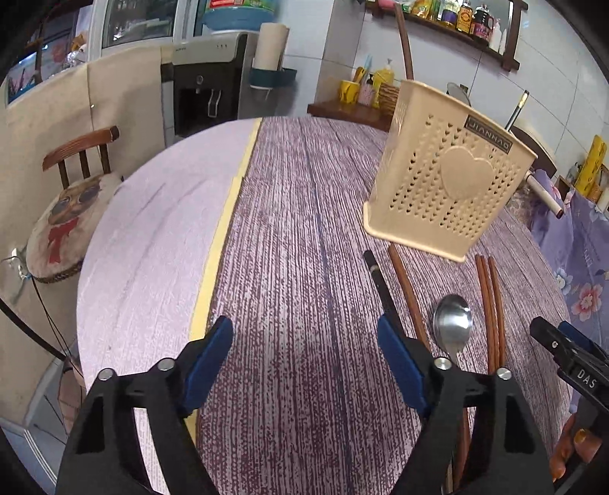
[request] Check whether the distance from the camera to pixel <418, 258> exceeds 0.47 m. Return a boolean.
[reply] False
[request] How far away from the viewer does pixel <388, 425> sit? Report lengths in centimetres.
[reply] 11.0 cm.
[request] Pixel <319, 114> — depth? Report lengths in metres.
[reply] Approximately 0.708 m.
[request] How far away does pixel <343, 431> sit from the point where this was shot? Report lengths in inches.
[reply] Looks like 4.2 in.
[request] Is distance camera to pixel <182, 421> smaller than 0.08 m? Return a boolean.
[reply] True
